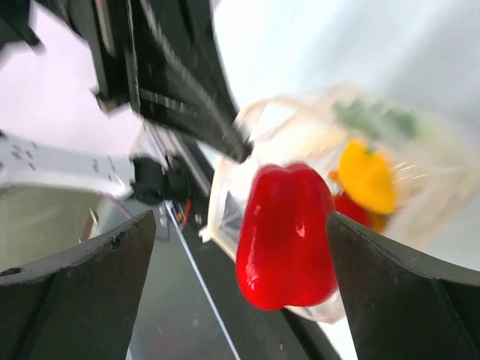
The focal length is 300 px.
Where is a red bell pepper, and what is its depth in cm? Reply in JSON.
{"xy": [283, 260], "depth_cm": 18.7}
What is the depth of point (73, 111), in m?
0.718
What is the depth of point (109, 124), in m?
0.784
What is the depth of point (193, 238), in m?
0.616
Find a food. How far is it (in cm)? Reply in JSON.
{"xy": [365, 178], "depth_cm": 30.8}
